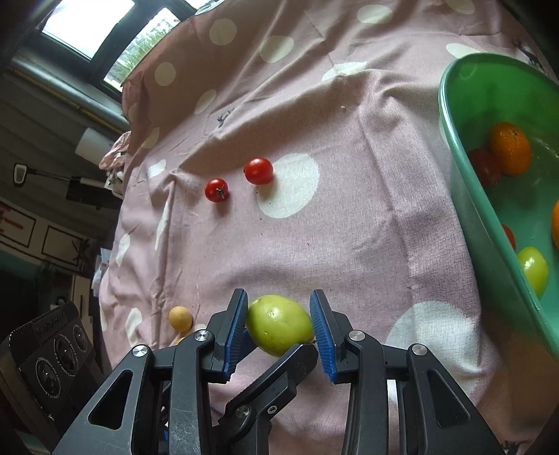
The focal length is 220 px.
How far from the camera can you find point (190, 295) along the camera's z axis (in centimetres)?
22.0

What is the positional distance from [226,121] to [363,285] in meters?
0.245

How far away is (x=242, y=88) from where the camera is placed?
304mm

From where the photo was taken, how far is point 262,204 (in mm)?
207

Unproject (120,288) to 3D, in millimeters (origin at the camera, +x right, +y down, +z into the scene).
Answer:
(-297, 90, 316)

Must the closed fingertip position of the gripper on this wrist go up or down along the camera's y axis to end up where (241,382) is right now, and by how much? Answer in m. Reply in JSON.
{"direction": "down", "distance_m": 0.082}

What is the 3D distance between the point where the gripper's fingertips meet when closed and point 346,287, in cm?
4.7

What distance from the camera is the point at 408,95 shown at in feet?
0.406

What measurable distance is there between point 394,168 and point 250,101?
0.219m

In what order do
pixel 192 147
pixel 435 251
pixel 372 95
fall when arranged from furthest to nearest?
1. pixel 192 147
2. pixel 372 95
3. pixel 435 251

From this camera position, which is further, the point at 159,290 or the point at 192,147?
the point at 192,147

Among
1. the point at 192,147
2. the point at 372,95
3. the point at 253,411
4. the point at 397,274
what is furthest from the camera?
the point at 192,147

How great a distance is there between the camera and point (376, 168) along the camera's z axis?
0.139 m

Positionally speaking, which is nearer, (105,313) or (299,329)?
(299,329)

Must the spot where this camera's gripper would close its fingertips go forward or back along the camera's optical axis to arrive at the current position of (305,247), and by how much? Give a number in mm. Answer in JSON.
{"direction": "forward", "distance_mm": 38}

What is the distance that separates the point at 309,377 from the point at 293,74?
1.156 ft

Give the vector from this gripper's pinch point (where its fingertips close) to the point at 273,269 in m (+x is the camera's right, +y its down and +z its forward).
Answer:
(-0.005, -0.013, 0.046)

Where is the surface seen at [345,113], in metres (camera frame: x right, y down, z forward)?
(0.064, -0.121, 0.174)

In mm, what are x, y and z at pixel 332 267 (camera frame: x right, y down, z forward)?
(38, 20, 149)

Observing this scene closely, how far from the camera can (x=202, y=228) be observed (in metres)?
0.244

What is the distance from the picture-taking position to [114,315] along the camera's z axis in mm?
312

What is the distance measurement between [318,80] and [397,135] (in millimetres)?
169

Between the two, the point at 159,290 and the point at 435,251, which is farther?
the point at 159,290

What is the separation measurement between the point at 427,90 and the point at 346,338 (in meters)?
0.199

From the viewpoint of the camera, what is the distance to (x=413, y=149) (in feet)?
0.363

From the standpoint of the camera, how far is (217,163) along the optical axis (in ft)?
0.828

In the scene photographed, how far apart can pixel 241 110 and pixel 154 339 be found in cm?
29.6
